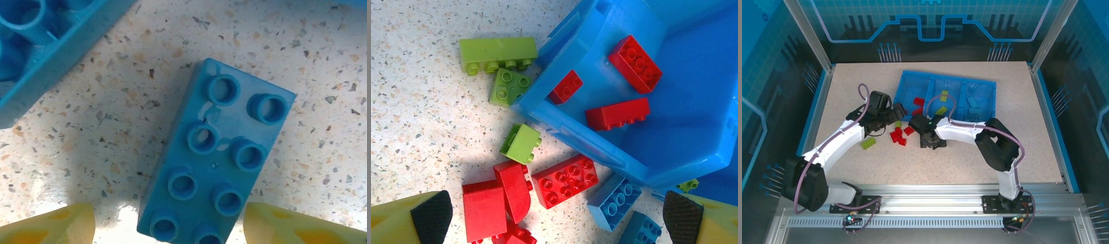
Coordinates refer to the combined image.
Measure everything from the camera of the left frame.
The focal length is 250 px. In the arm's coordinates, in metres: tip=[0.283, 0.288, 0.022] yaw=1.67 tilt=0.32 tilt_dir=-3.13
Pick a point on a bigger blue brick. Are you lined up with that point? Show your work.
Bigger blue brick: at (25, 38)
Going straight down, the gripper lands at: (169, 215)
Error right in the image ≈ -0.042 m
Error up in the image ≈ 0.062 m
Image right, in the arm's axes = (cos(yaw), sin(yaw)) = (cos(1.67), sin(1.67)) = (-0.099, 0.995)
Image up, in the arm's axes = (-sin(yaw), cos(yaw)) = (-0.995, -0.099)
Move = error right × image right + error up × image up = -0.042 × (-0.099, 0.995) + 0.062 × (-0.995, -0.099) = (-0.058, -0.048) m
New position = tip + move = (0.283, 0.288) + (-0.058, -0.048) = (0.225, 0.240) m
Length of the move = √((-0.058)² + (-0.048)²) = 0.075 m
Lined up (within 0.02 m)? 0.075 ≥ 0.02, so no
